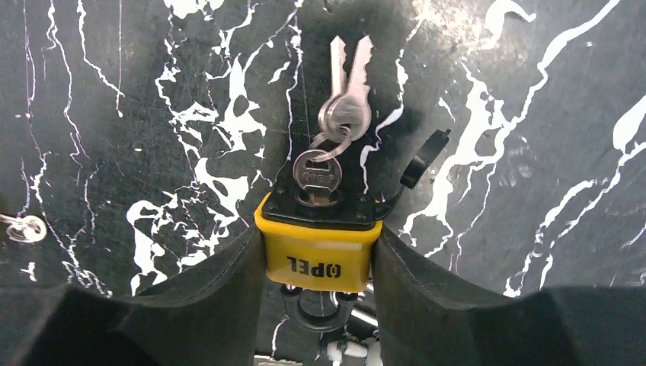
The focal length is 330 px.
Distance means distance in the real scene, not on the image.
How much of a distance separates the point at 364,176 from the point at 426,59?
5.5 cm

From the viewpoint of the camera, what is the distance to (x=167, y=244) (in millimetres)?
182

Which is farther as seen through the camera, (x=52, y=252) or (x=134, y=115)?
(x=52, y=252)

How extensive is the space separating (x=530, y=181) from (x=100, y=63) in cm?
19.5

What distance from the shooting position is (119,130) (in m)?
0.154

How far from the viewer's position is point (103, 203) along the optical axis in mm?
174

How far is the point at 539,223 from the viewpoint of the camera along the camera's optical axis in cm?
15.2

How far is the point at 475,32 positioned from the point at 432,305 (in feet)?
0.347

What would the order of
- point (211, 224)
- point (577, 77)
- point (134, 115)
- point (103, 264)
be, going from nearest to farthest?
point (577, 77)
point (134, 115)
point (211, 224)
point (103, 264)

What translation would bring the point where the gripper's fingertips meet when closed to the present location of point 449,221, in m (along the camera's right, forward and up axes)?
(0.062, 0.008, 0.002)

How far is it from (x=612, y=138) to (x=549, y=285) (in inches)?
3.07

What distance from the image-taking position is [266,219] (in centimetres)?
12.9

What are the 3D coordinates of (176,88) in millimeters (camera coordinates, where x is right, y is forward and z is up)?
(-64, 143, 43)

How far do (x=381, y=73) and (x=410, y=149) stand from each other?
0.035 metres

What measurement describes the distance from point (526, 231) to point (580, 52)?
78 mm

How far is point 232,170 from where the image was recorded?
0.157 metres

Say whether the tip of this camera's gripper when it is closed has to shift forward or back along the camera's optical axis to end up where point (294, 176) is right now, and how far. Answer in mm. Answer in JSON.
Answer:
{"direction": "back", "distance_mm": 21}

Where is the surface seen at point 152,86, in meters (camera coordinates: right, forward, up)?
(-0.075, 0.144, 0.044)

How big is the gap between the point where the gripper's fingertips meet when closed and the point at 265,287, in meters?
0.063

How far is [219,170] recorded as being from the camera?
0.158 meters

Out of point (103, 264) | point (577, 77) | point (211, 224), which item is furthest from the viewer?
point (103, 264)

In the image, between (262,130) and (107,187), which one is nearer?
(262,130)

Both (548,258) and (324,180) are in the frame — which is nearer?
(324,180)

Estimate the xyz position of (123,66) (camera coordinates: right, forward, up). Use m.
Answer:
(-0.086, 0.141, 0.052)

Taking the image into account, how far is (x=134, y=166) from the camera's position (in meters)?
0.162

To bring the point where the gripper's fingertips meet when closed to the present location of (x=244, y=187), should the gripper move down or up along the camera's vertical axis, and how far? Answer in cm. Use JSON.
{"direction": "up", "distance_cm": 1.9}

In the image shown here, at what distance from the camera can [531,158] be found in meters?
0.140
